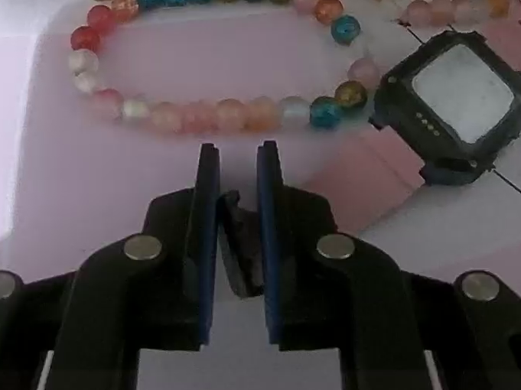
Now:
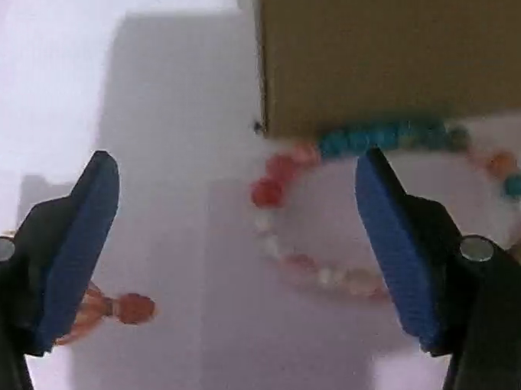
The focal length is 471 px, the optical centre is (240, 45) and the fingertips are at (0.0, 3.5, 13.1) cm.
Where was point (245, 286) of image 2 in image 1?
[59, 122]
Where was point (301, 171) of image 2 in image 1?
[119, 20]
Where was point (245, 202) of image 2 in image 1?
[66, 48]
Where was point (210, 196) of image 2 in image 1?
[38, 48]
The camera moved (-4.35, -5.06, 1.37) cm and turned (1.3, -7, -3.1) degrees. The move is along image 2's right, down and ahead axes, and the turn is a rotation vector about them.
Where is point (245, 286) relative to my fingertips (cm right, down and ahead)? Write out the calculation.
Match in image 1: (59, 122)
Lens distortion: too large to triangulate
Depth by eye ≈ 13.5 cm
Right of the camera ≈ 0.2 cm
Down from the camera ≈ 7.6 cm
From the fingertips = (right, down, depth) - fingertips = (0.2, 7.6, 13.5) - (0.0, 3.5, 13.1) = (0.2, 4.1, 0.4) cm
Between the fingers? no
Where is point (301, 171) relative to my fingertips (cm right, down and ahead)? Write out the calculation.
Match in image 1: (119, 20)
Lens distortion: small
Without the rotation = (119, 20) rotated by (-1.3, 7, 3.1) degrees = (180, 26)
Shift in y = 26 - 171 = -145 px
Pixels from centre = 26 - 45 = -19 px
Depth = (focal length · move down - pixels from centre · move ahead) / shift = (471 · (-5.06) - (-19) · 1.37) / (-145) = (-2383.26 - (-26.03)) / (-145) = -2357.23 / (-145) = 16.3 cm
Right of the camera ≈ 2.2 cm
Down from the camera ≈ 4.5 cm
From the fingertips = (right, down, depth) - fingertips = (2.2, 4.5, 16.3) - (0.0, 3.5, 13.1) = (2.2, 1.0, 3.2) cm
Between the fingers? no
